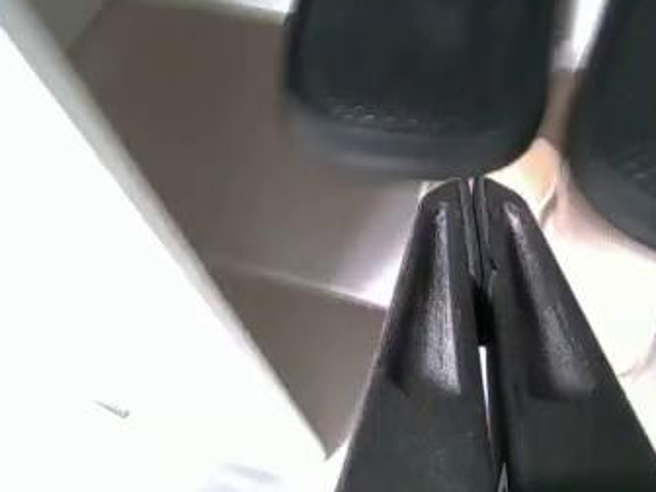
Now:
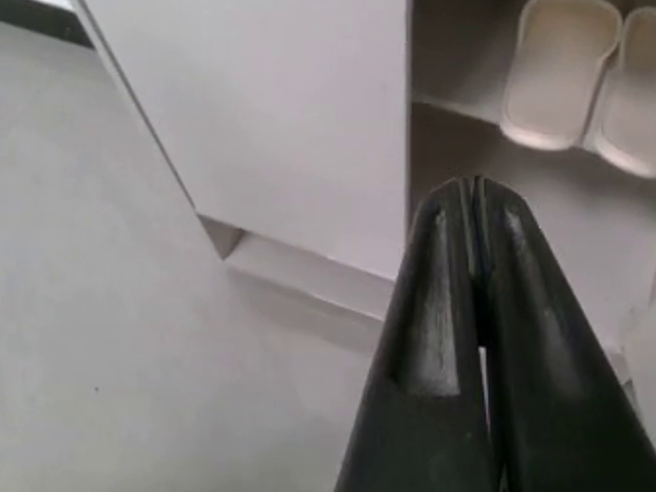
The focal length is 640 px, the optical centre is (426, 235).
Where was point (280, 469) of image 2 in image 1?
out of view
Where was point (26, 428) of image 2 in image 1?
out of view
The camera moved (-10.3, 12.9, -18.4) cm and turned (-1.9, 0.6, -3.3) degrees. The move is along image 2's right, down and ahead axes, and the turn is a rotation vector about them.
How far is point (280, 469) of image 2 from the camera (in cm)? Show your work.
In image 1: out of view, so can't triangulate
Estimated depth: about 87.6 cm
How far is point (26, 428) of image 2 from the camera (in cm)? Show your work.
In image 1: out of view, so can't triangulate
Estimated depth: about 90.7 cm
